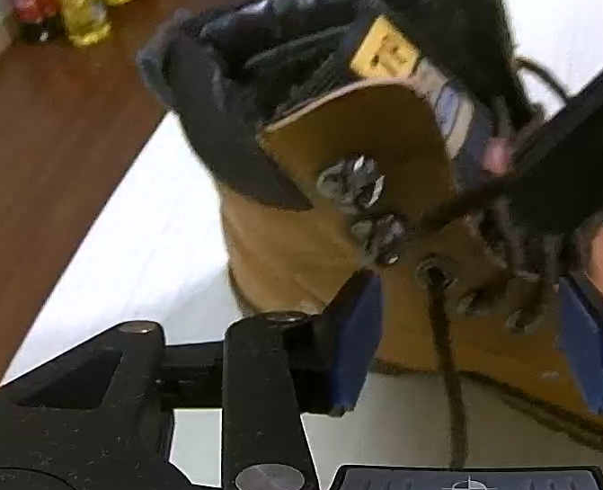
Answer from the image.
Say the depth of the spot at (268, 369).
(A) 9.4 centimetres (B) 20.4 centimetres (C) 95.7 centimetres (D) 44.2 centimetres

A

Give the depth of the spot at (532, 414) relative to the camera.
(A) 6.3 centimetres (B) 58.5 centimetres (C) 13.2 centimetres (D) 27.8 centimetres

D

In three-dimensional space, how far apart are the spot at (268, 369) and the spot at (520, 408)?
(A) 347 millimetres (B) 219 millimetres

B

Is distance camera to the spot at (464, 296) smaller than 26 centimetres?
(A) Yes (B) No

A

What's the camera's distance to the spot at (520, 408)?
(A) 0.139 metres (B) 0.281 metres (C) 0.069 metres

B

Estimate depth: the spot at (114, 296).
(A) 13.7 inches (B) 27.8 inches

A

